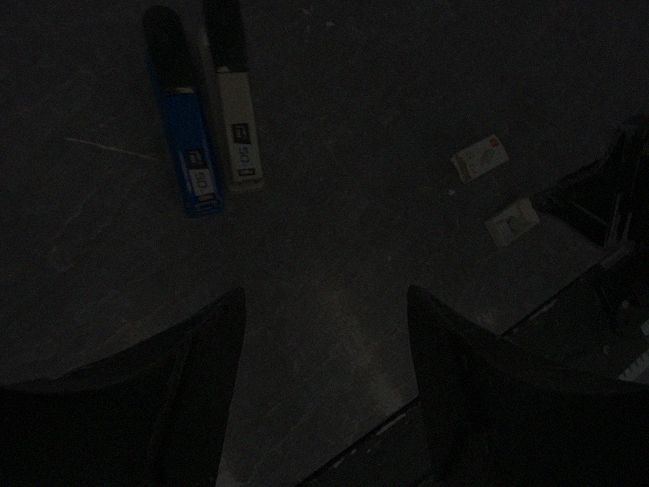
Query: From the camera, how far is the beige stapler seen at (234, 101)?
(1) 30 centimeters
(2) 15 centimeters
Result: 1
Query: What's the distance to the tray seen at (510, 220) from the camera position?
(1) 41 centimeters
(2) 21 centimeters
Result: 1
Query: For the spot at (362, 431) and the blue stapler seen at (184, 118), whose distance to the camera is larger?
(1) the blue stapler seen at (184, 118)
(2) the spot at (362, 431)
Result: 2
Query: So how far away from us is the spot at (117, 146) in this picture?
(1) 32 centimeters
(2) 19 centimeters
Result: 1
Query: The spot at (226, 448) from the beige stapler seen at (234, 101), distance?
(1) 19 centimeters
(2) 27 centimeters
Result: 2
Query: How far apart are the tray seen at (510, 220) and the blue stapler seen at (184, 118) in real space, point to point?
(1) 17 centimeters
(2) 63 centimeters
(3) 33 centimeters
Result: 3
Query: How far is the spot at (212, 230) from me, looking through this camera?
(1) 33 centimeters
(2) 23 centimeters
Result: 1
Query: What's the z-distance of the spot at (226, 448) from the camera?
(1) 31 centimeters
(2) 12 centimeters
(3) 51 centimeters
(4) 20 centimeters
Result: 1
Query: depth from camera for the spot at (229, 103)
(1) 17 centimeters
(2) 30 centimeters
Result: 2
